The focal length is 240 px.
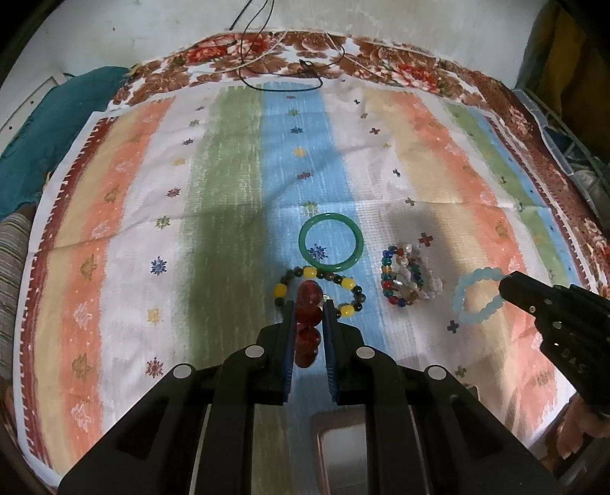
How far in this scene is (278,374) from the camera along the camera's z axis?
65 mm

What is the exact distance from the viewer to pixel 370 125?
38.5cm

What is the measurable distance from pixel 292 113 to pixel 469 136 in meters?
0.449

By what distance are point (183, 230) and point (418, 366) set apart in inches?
12.23

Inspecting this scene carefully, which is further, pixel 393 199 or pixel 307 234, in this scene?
pixel 393 199

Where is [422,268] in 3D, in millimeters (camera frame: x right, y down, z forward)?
(137, 21, 258)

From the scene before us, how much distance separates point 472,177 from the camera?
1.171 feet

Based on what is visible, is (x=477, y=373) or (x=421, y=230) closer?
(x=477, y=373)

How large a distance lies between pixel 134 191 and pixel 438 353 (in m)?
0.465

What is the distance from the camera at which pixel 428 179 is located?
331 millimetres

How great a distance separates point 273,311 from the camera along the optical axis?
226 mm

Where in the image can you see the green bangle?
(330, 242)

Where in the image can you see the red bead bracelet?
(308, 327)

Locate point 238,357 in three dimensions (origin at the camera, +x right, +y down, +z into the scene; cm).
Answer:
(-2.3, 3.5, 7.0)

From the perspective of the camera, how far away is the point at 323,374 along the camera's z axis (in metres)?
0.200

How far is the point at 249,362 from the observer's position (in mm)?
67

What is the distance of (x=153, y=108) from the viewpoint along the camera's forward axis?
390 mm

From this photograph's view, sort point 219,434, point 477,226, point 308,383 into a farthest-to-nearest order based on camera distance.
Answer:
point 477,226, point 308,383, point 219,434

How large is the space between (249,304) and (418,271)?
194mm
